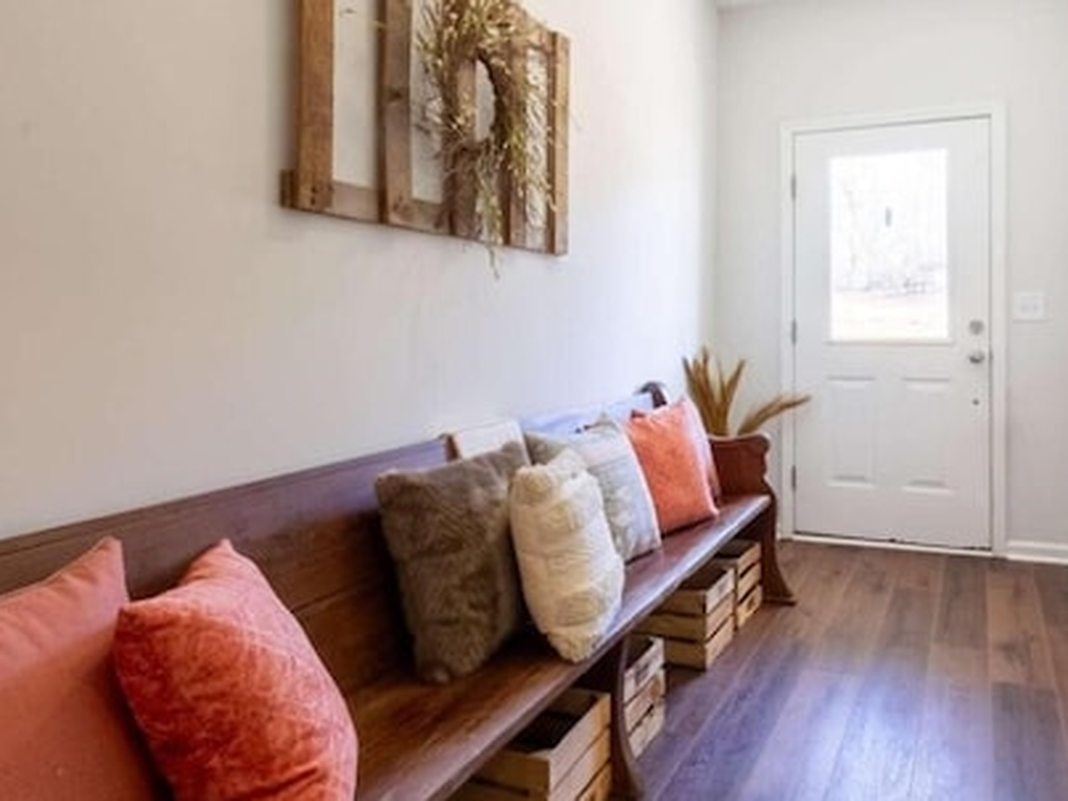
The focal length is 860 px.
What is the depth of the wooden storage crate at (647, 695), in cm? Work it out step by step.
Edge pixels: (645, 636), (645, 751)
Real size: about 29.5 cm
Size in the image = 751 - 636 = 115 px
Distance from the camera = focal length * real size / size in the image = 860 * 29.5 / 115 = 220.6 cm
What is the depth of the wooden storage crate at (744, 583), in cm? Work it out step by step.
Edge pixels: (732, 541), (753, 616)
Real size: about 28.4 cm
Size in the image = sqrt((753 - 732)^2 + (616 - 541)^2) = 78 px
Distance from the camera = focal length * real size / size in the image = 860 * 28.4 / 78 = 313.1 cm
